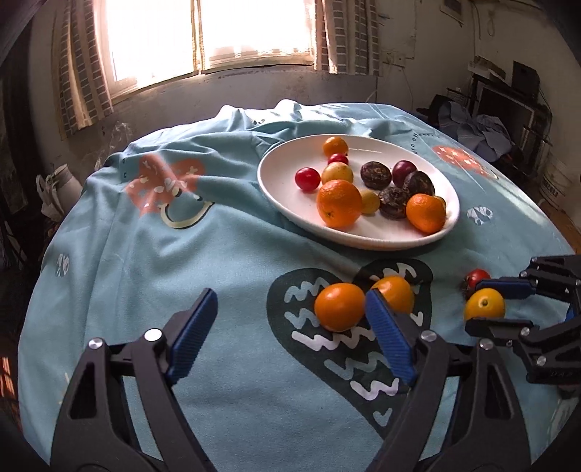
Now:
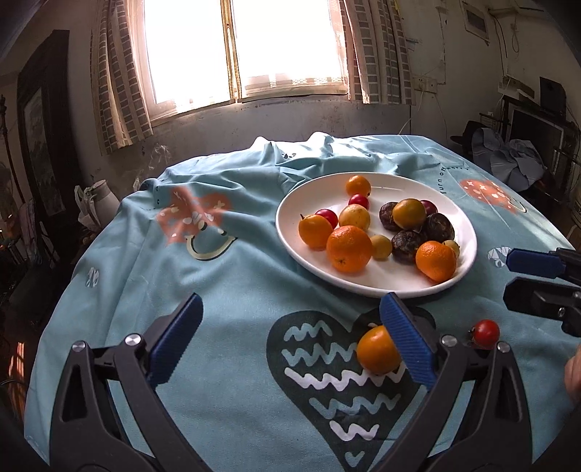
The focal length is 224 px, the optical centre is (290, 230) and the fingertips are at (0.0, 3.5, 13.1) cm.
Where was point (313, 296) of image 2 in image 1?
[308, 252]
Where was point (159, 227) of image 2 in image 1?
[130, 199]
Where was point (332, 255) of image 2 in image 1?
[322, 210]
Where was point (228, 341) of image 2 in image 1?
[223, 311]
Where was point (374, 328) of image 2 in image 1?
[378, 281]
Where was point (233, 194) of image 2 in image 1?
[206, 158]
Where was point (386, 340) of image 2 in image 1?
[393, 292]
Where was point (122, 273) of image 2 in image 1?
[93, 254]
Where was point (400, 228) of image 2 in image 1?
[385, 184]
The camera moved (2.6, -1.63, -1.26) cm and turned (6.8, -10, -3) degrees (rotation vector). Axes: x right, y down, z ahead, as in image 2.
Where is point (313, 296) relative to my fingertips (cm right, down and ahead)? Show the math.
In image 1: (308, 252)
Lens distortion: small
With the camera's turn undone = (308, 252) rotated by (-6.8, 10, 3) degrees = (347, 282)
Disparity in x = 347 − 313 = 34 px
Pixels from centre = 347 − 290 = 57 px
Depth = (focal length × move right − pixels from centre × move ahead) ÷ disparity = (224 × 2.6 − 57 × (-1.26)) ÷ 34 = (582.4 − (-71.82)) ÷ 34 = 654.22 ÷ 34 = 19.2 cm
Right of the camera ≈ 2.1 cm
Down from the camera ≈ 5.8 cm
Offset = (right, down, depth) − fingertips = (2.1, 5.8, 19.2) − (0.0, 3.5, 13.1) = (2.1, 2.3, 6.1) cm
Between the fingers? no
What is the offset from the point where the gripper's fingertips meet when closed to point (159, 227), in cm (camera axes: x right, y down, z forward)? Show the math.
In image 1: (130, 199)
Lens distortion: too large to triangulate
Estimated depth ≈ 29.1 cm
Right of the camera ≈ -19.4 cm
Down from the camera ≈ -0.4 cm
Offset = (right, down, depth) − fingertips = (-19.4, -0.4, 29.1) − (0.0, 3.5, 13.1) = (-19.4, -3.9, 16.0) cm
Between the fingers? no
